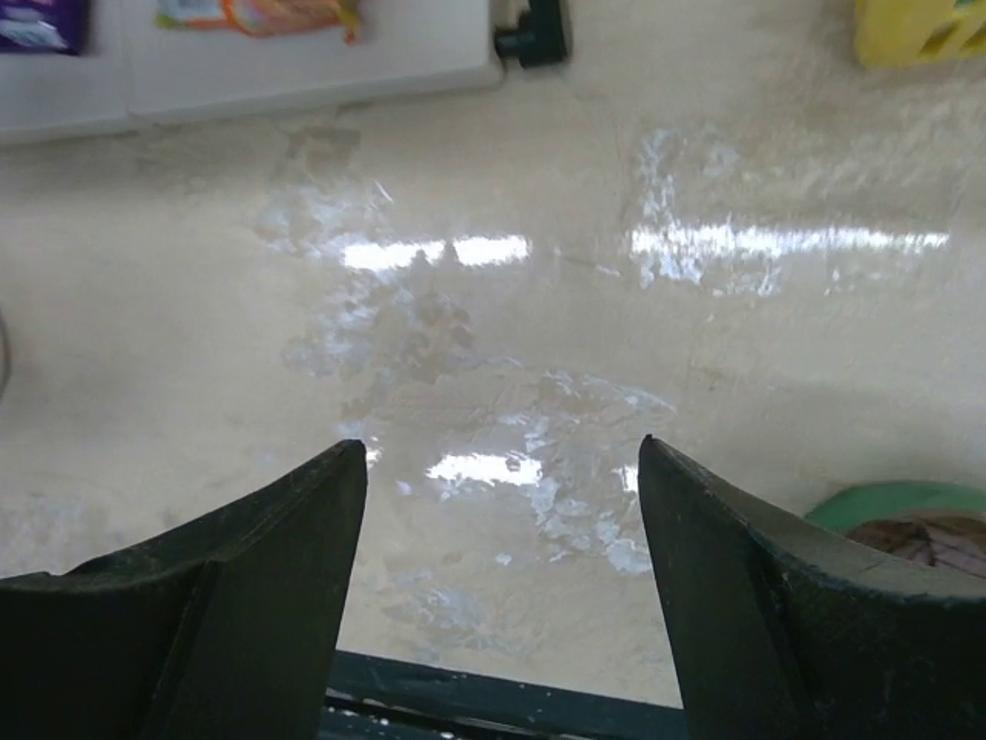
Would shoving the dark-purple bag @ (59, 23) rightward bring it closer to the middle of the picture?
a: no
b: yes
b

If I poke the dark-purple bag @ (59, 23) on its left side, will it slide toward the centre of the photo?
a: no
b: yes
b

